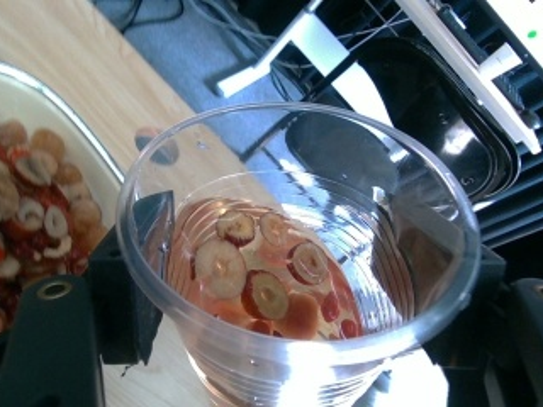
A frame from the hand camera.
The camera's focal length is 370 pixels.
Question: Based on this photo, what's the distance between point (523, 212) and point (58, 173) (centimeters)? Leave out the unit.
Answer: 238.3

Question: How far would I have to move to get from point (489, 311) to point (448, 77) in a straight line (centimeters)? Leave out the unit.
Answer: 75.0

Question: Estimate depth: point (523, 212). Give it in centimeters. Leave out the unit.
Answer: 206.9

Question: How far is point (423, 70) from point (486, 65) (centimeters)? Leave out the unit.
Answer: 63.9

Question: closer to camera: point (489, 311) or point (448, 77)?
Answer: point (489, 311)

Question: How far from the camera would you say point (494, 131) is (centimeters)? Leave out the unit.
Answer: 71.2

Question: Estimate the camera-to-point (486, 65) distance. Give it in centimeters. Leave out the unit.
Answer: 122.4

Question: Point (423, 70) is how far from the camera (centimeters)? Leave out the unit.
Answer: 74.3

